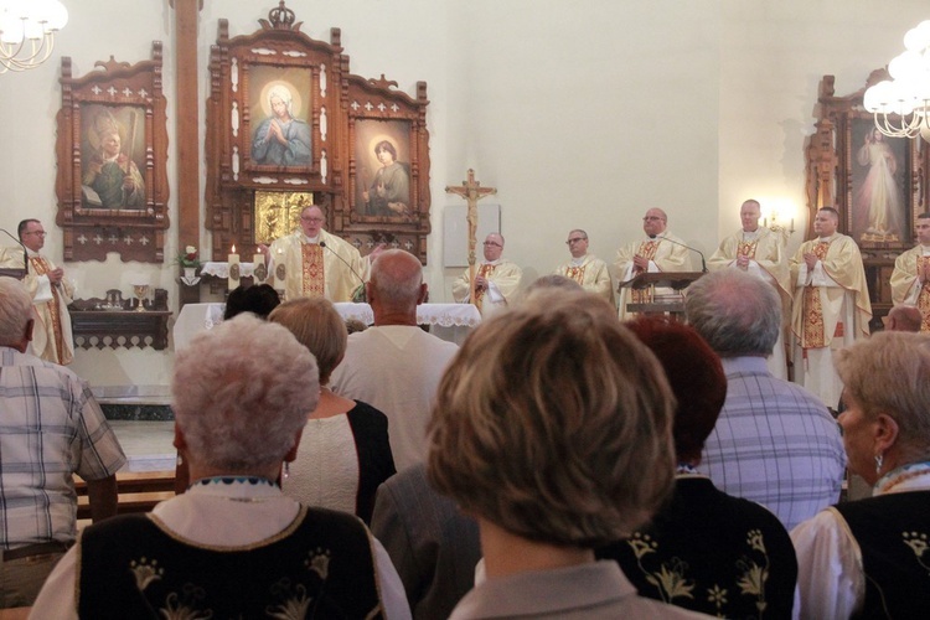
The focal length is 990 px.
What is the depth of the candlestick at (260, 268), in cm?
917.2
